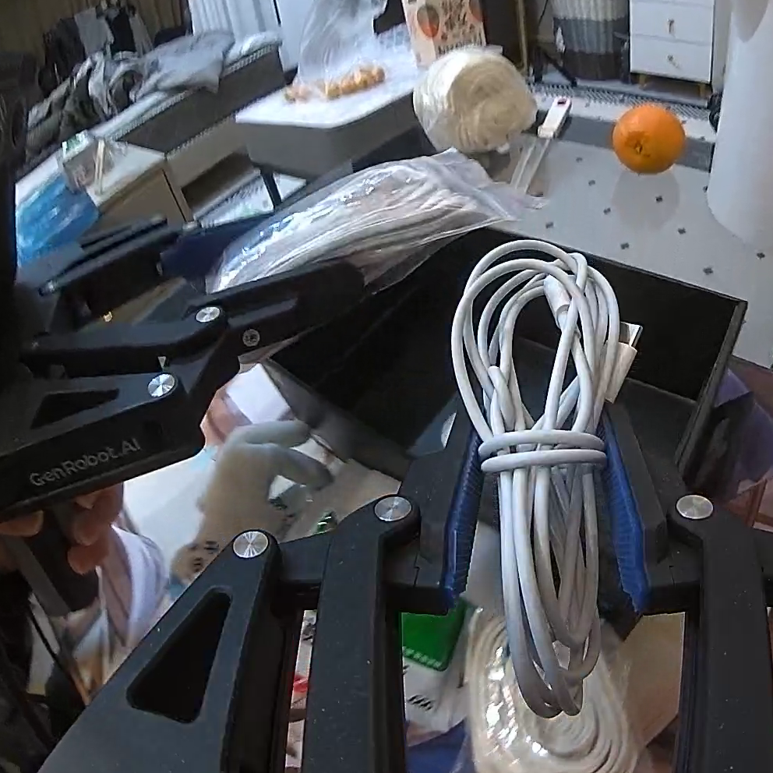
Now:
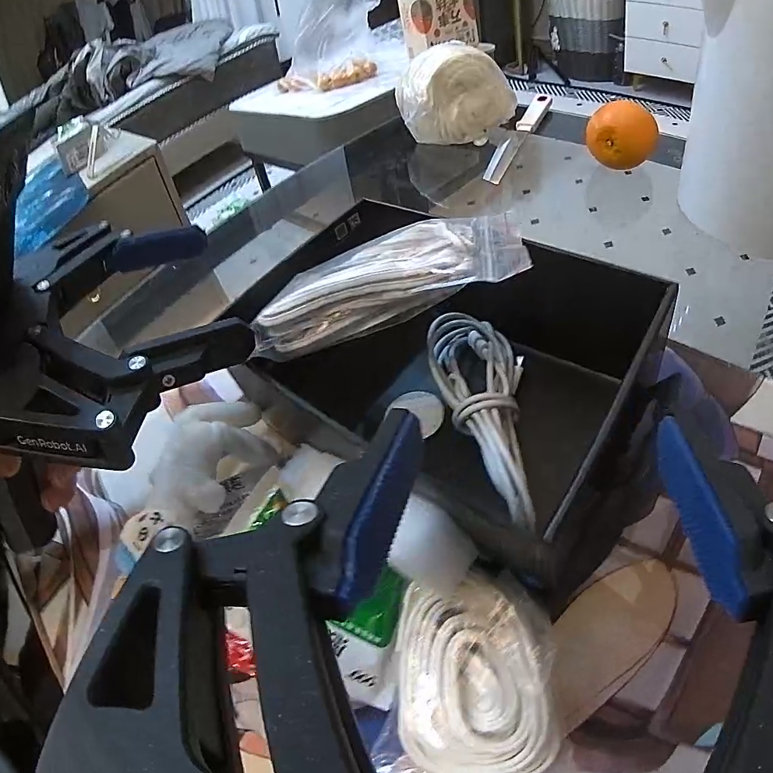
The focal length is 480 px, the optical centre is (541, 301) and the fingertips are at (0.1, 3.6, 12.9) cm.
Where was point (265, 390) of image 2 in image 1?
[315, 406]
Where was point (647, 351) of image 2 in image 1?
[722, 371]
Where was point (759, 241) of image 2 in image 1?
out of view
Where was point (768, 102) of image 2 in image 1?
out of view
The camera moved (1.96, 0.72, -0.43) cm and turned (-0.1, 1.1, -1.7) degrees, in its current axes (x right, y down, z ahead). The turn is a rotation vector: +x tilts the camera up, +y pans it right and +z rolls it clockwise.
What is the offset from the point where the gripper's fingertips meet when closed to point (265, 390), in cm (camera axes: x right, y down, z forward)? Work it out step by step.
In image 1: (315, 406)
Lens distortion: too large to triangulate
Estimated depth ≈ 17.1 cm
Right of the camera ≈ -11.4 cm
Down from the camera ≈ 3.7 cm
Offset = (right, down, depth) - fingertips = (-11.4, 3.7, 17.1) - (0.1, 3.6, 12.9) = (-11.5, 0.1, 4.2) cm
Between the fingers? no
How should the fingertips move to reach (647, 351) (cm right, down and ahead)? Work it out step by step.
In image 1: (722, 371)
Lens distortion: too large to triangulate
Estimated depth ≈ 16.7 cm
Right of the camera = (x - centre x) · depth / focal length = (647 - 541) · 16.7 / 480 = 3.7 cm
Down from the camera = (y - centre y) · depth / focal length = (351 - 301) · 16.7 / 480 = 1.7 cm
Offset = (right, down, depth) - fingertips = (3.7, 1.7, 16.7) - (0.1, 3.6, 12.9) = (3.6, -1.9, 3.8) cm
Between the fingers? no
